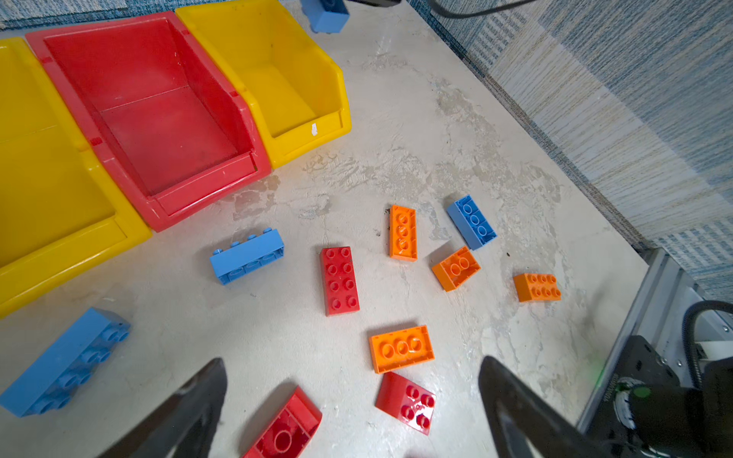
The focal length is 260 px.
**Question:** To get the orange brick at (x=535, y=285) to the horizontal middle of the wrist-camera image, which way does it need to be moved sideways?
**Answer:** left

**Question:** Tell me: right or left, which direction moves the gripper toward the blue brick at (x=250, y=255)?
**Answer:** left

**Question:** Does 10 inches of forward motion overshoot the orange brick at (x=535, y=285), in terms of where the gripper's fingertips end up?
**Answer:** Yes

